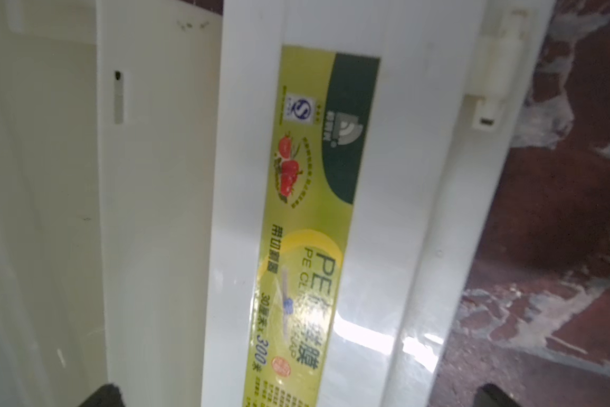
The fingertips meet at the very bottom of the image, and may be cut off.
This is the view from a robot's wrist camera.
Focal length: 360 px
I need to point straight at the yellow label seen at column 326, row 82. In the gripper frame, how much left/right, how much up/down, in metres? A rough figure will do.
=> Right by 0.01 meters; up by 0.07 meters.
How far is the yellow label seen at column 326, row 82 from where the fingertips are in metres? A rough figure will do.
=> 0.08 meters.
